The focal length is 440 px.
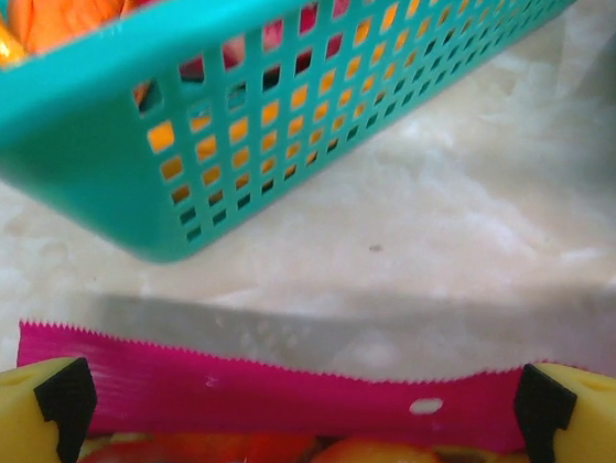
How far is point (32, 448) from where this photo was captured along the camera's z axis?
0.075 m

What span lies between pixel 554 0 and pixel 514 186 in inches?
4.24

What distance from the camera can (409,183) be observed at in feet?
0.602

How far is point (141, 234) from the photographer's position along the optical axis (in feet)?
0.430

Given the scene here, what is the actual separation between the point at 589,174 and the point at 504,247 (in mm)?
56

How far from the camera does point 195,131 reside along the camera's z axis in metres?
0.105

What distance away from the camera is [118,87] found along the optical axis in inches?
2.63

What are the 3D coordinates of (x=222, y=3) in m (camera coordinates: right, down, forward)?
(-0.014, -0.038, 0.071)

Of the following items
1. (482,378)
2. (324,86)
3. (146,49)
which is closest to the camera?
(146,49)

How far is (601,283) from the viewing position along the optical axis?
0.503ft

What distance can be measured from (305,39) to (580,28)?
8.43 inches

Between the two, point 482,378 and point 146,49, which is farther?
point 482,378

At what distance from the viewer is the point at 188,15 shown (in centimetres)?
6.9

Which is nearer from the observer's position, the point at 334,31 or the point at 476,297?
the point at 334,31

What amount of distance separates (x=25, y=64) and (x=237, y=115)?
0.054m

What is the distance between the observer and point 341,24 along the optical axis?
111 mm

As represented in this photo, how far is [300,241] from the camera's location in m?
0.170

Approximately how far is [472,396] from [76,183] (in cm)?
10.1

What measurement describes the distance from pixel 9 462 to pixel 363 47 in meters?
0.126

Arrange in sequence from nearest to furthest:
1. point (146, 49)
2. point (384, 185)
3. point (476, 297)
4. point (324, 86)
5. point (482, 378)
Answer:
1. point (146, 49)
2. point (482, 378)
3. point (324, 86)
4. point (476, 297)
5. point (384, 185)

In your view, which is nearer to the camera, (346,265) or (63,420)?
(63,420)

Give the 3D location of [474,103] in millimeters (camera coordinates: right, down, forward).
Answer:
(80, -62, 209)

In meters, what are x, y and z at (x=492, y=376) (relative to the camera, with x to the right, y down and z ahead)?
(0.043, 0.034, 0.102)
